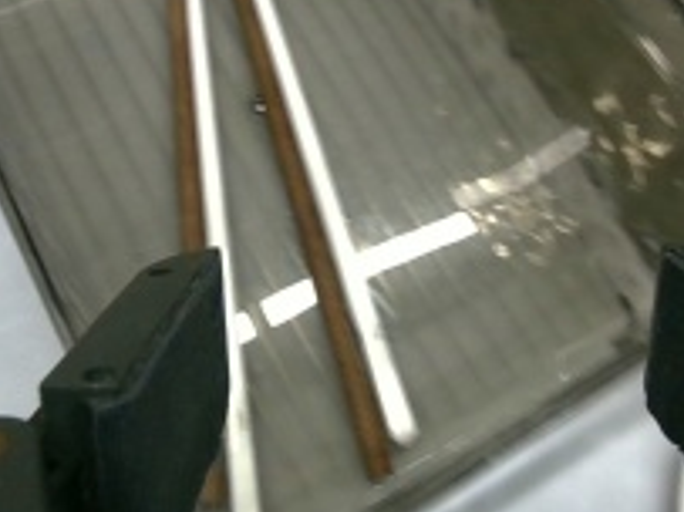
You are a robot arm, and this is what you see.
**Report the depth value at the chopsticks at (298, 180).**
23.6 cm

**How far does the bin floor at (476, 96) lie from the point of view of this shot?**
25.6 cm

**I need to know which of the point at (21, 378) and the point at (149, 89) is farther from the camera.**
The point at (149, 89)

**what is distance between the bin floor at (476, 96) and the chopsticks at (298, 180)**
7.3 cm

